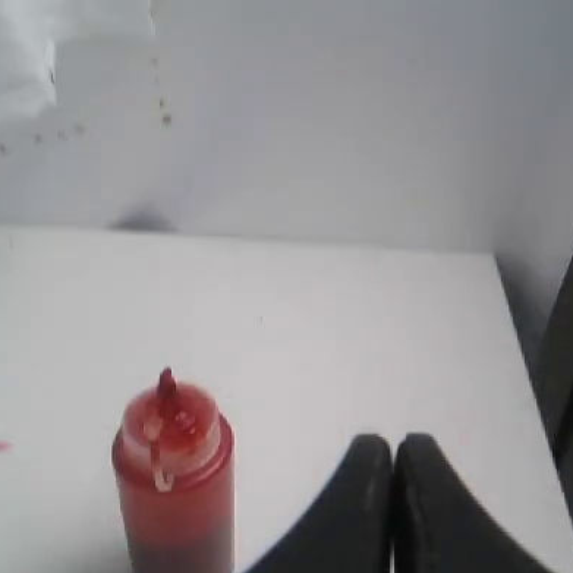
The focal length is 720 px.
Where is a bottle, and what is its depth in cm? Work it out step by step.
Location: (175, 500)
Edge pixels: (119, 491), (233, 491)
Size in pixels = 233 − 119 = 114 px
True size ≈ 6.8 cm
Distance = focal length × true size ÷ size in pixels = 720 × 6.8 ÷ 114 = 42.9 cm
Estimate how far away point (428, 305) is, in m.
0.79
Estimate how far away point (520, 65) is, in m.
0.68
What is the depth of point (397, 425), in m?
0.66
